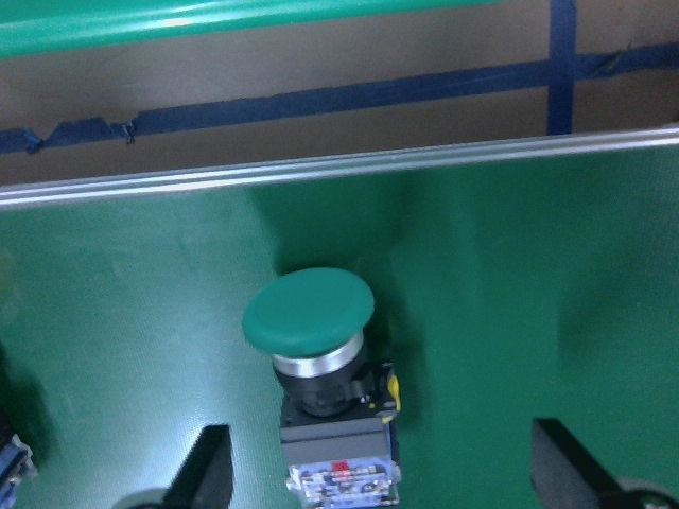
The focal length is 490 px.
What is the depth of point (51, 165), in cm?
22.0
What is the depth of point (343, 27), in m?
0.192
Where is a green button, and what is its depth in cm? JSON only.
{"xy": [308, 313], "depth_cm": 14.3}
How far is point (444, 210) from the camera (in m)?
0.148
